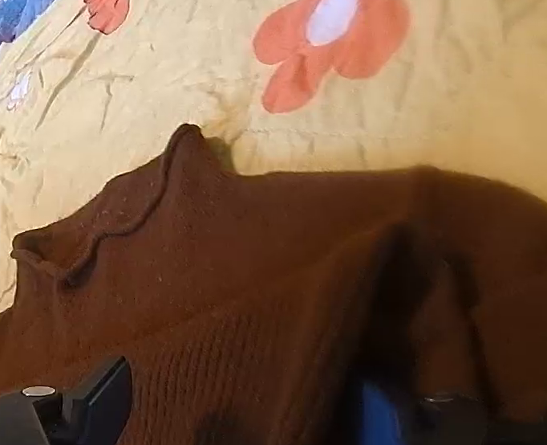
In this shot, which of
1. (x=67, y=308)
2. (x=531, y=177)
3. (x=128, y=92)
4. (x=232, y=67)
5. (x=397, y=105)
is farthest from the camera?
(x=128, y=92)

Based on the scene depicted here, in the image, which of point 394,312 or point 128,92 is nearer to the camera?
point 394,312

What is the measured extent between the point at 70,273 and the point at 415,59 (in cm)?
16.2

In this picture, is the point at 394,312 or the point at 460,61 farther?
the point at 460,61

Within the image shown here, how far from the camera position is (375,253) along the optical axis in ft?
0.425

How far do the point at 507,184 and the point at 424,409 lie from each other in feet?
0.236

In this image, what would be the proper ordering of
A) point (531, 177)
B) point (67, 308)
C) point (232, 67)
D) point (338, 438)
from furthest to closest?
point (232, 67) → point (67, 308) → point (531, 177) → point (338, 438)

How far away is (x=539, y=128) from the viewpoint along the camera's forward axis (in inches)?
6.11

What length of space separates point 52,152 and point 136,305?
0.265 m

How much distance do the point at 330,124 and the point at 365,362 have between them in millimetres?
115

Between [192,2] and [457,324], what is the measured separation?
0.978ft

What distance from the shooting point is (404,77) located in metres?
0.202

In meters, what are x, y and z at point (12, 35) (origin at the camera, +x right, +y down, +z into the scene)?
(-0.436, -0.317, 0.899)

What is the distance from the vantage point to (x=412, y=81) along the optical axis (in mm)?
199

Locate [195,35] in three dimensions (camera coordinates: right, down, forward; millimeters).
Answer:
(-45, -109, 334)

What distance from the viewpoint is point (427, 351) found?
0.412ft

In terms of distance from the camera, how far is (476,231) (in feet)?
0.435

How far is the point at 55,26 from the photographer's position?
1.906ft

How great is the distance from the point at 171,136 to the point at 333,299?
0.169 metres

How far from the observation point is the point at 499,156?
16.2 cm

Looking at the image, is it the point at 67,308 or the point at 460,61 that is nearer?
the point at 460,61

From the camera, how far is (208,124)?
0.280 meters

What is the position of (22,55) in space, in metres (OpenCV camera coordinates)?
(-0.293, -0.198, 0.636)
